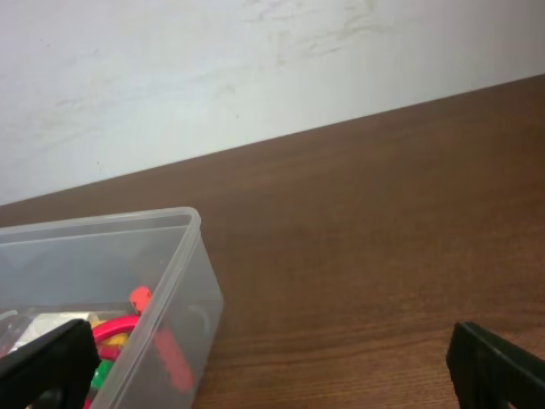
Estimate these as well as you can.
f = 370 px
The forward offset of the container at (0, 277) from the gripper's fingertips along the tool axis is 0.246 meters.
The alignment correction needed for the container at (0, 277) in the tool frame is 0.286 meters to the left and 0.162 meters down.
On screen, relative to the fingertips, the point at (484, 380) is lower.
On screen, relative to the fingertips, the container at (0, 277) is higher.
